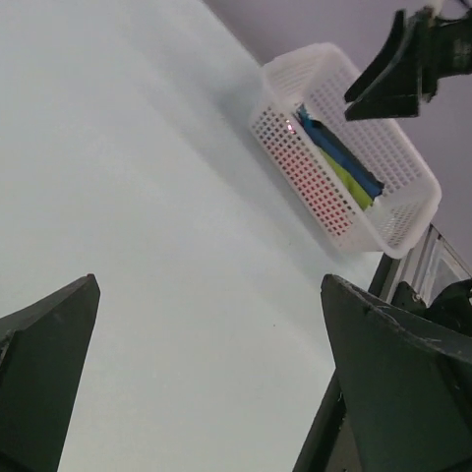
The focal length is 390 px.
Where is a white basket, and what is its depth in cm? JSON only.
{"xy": [313, 76], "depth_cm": 71.9}
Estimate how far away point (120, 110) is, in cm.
52.7
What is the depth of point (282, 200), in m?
0.625
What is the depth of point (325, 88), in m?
0.726
